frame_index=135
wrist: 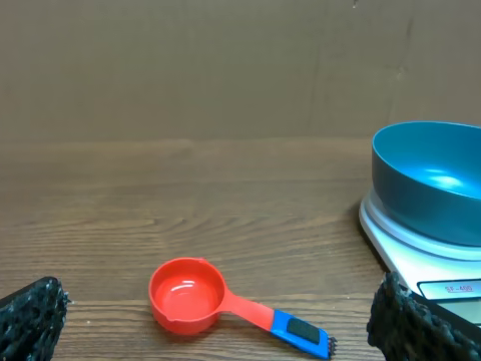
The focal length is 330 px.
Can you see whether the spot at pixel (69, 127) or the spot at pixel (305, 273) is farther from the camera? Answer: spot at pixel (69, 127)
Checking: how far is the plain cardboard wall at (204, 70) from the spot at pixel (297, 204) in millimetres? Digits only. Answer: 287
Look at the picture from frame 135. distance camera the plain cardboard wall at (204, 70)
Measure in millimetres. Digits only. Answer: 555
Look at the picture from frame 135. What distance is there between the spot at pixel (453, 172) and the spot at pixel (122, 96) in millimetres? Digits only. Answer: 512
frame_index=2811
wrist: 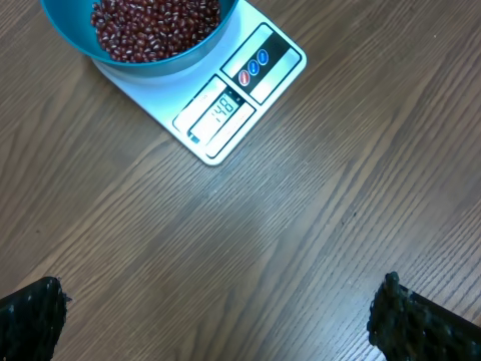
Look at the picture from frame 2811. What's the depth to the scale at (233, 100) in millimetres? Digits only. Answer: 325
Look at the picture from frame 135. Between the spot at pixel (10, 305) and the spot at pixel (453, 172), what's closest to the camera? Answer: spot at pixel (10, 305)
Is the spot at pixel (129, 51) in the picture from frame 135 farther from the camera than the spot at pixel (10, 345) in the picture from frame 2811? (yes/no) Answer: yes
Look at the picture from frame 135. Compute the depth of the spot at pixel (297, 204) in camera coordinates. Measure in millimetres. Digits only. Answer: 427
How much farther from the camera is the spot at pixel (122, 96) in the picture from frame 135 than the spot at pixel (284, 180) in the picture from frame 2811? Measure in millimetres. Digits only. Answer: 232
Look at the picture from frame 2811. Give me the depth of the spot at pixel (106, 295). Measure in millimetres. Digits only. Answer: 320
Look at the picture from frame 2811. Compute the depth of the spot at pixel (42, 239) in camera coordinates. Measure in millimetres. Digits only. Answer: 324
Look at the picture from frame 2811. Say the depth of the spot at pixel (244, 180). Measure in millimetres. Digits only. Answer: 336
